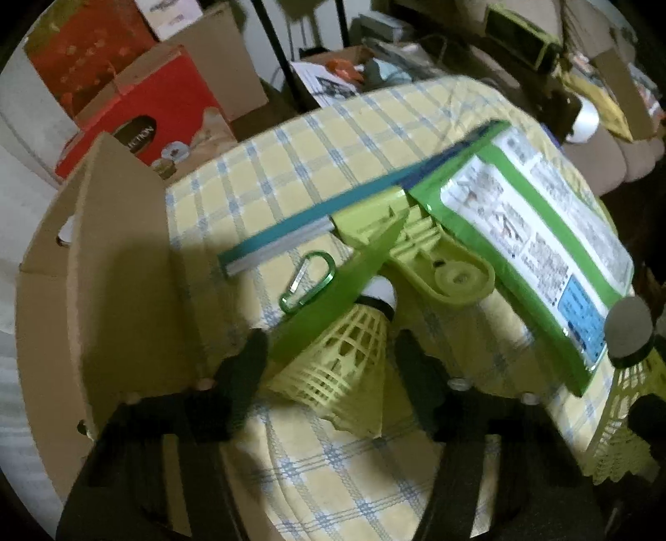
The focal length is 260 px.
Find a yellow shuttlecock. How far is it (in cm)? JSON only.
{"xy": [336, 376], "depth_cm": 10.0}
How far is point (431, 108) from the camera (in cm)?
17.4
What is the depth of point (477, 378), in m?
0.114
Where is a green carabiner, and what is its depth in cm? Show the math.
Location: (290, 308)
Edge pixels: (280, 306), (330, 255)
Size in pixels = sqrt((330 - 280)^2 + (306 - 255)^2) = 71 px
Real size ≈ 4.1 cm
Distance from the camera = focal length * real size / size in pixels = 260 * 4.1 / 71 = 15.0 cm
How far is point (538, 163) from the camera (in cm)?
13.2
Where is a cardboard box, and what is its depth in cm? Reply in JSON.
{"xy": [114, 329], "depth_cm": 8.8}
